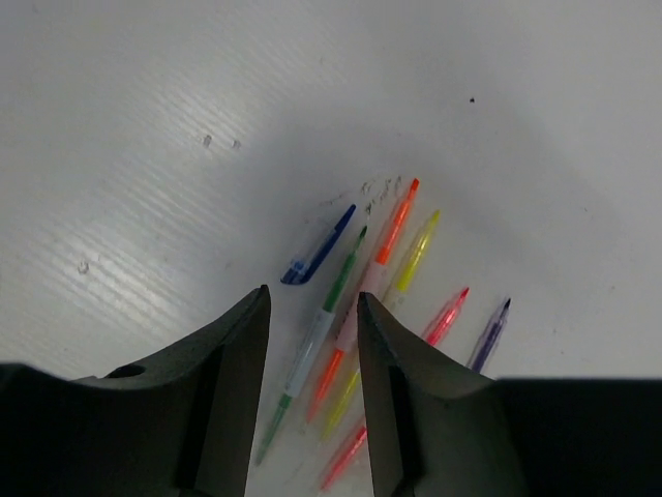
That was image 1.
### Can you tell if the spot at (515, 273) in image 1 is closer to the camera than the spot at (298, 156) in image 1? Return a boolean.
false

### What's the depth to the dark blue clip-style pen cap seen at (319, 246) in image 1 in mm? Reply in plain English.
The estimated depth of the dark blue clip-style pen cap seen at (319, 246) in image 1 from the camera is 201 millimetres.

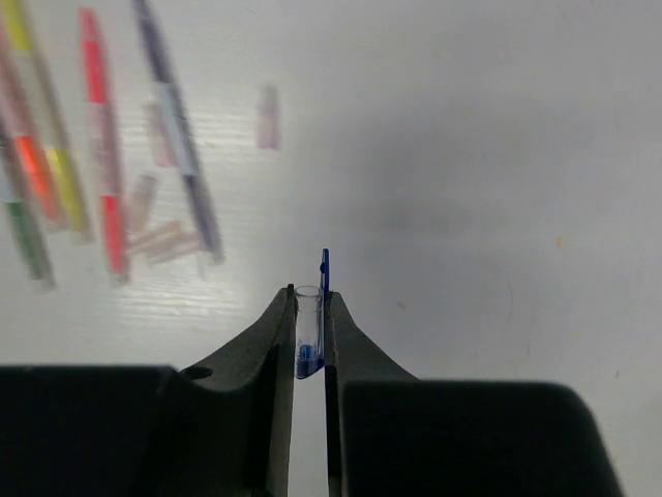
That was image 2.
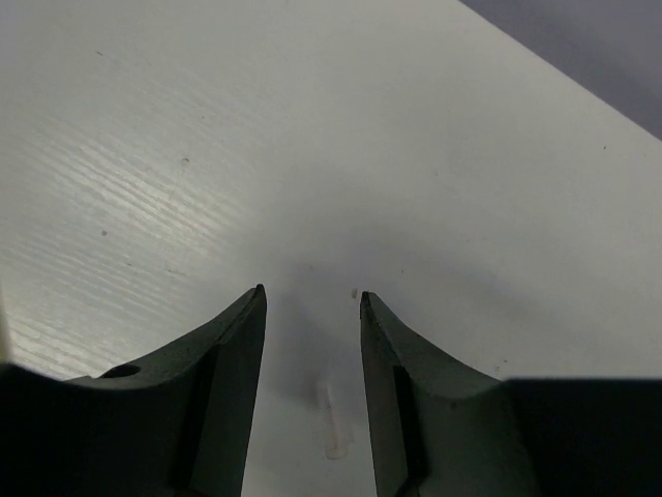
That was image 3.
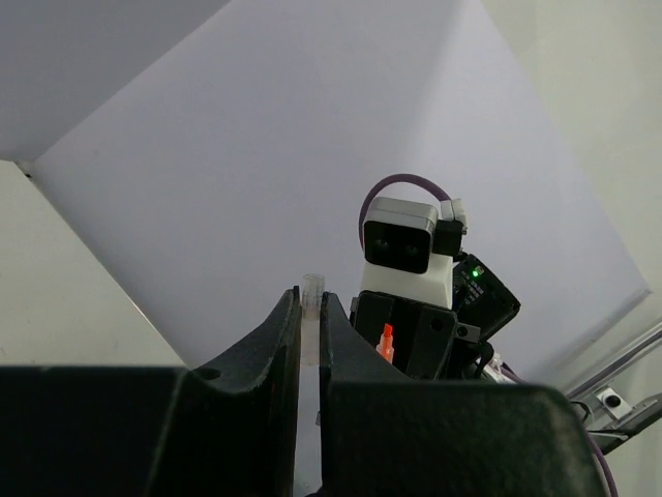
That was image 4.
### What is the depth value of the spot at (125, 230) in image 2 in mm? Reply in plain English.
The picture puts the spot at (125, 230) in image 2 at a depth of 232 millimetres.

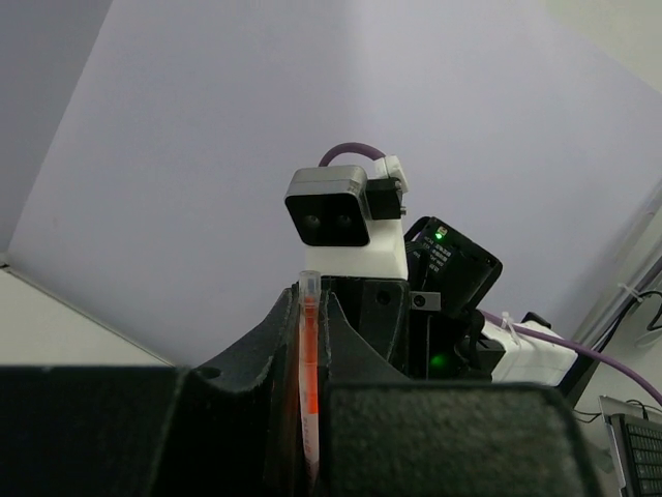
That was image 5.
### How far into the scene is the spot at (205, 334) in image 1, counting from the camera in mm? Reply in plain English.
From the lens, the spot at (205, 334) in image 1 is about 98 millimetres away.

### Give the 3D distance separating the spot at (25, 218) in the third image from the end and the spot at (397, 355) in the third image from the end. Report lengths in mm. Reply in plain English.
From the spot at (25, 218) in the third image from the end to the spot at (397, 355) in the third image from the end it is 157 millimetres.

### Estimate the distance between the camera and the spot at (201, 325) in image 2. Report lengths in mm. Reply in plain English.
Seen from the camera, the spot at (201, 325) in image 2 lies at a depth of 251 millimetres.

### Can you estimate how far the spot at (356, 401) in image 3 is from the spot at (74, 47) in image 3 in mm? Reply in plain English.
The direct distance between the spot at (74, 47) in image 3 and the spot at (356, 401) in image 3 works out to 190 millimetres.

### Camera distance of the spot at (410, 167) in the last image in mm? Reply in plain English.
The camera is separated from the spot at (410, 167) in the last image by 712 millimetres.

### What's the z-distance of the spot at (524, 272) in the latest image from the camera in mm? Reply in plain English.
Measured from the camera, the spot at (524, 272) in the latest image is 741 millimetres away.

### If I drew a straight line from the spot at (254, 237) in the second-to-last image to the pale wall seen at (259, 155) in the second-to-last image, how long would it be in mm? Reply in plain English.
The vector from the spot at (254, 237) in the second-to-last image to the pale wall seen at (259, 155) in the second-to-last image has a length of 158 millimetres.

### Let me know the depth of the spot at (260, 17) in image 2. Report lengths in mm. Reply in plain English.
The distance between the lens and the spot at (260, 17) in image 2 is 211 millimetres.

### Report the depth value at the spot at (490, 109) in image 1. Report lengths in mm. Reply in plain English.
From where the picture was taken, the spot at (490, 109) in image 1 is about 204 millimetres away.

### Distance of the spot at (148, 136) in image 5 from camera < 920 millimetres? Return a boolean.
true

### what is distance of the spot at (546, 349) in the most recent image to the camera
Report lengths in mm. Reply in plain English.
Measured from the camera, the spot at (546, 349) in the most recent image is 420 millimetres away.

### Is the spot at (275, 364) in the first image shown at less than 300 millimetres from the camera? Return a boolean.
true

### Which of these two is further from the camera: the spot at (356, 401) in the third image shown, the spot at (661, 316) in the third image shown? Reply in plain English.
Between the spot at (356, 401) in the third image shown and the spot at (661, 316) in the third image shown, the object deeper in the scene is the spot at (661, 316) in the third image shown.

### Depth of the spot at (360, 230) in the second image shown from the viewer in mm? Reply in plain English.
The camera's distance to the spot at (360, 230) in the second image shown comes out to 244 millimetres.

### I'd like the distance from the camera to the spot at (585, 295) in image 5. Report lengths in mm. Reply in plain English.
The spot at (585, 295) in image 5 sits 744 millimetres from the camera.

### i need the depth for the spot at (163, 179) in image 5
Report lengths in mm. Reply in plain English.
Measured from the camera, the spot at (163, 179) in image 5 is 731 millimetres away.

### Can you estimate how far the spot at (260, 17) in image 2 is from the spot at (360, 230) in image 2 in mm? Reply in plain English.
Straight-line distance, the spot at (360, 230) in image 2 to the spot at (260, 17) in image 2: 128 millimetres.

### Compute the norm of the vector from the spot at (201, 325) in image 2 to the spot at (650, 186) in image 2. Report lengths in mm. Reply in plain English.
Going straight from the spot at (201, 325) in image 2 to the spot at (650, 186) in image 2 covers 294 millimetres.

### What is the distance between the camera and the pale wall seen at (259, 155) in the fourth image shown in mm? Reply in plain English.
The pale wall seen at (259, 155) in the fourth image shown sits 780 millimetres from the camera.

